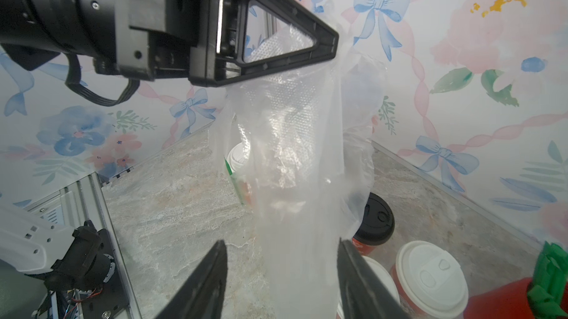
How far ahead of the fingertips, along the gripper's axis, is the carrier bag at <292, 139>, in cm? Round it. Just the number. 6
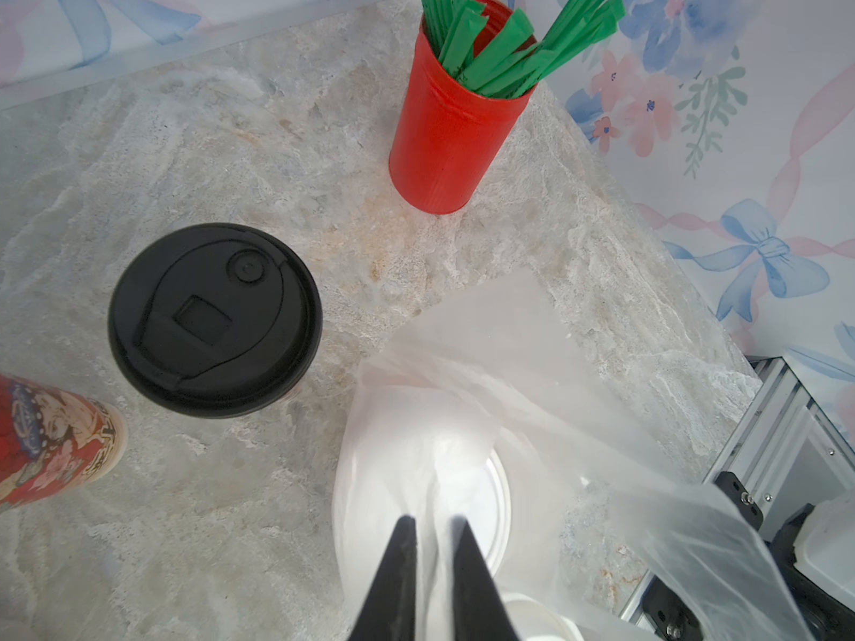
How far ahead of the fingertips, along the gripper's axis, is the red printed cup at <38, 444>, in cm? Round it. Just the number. 8
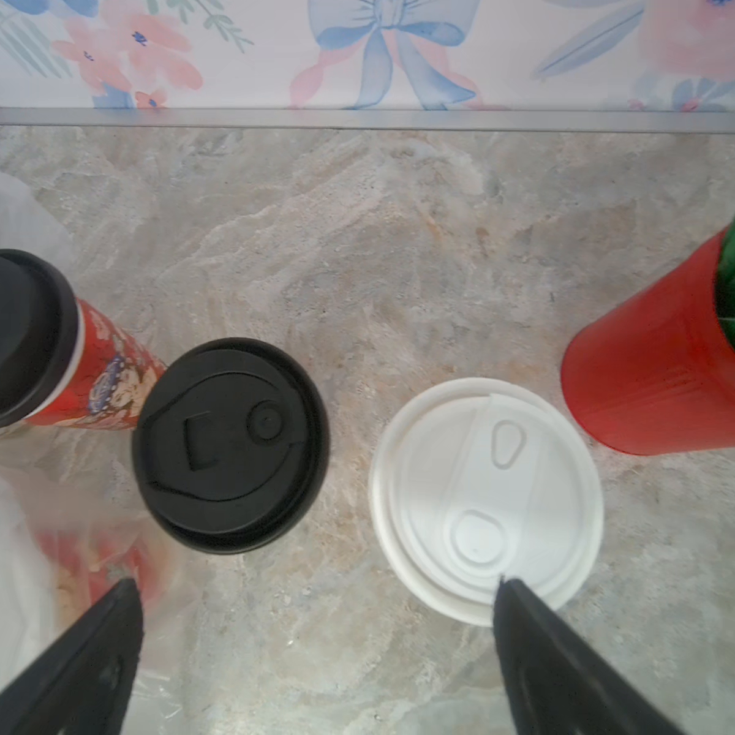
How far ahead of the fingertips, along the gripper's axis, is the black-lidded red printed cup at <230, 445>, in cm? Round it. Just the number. 8
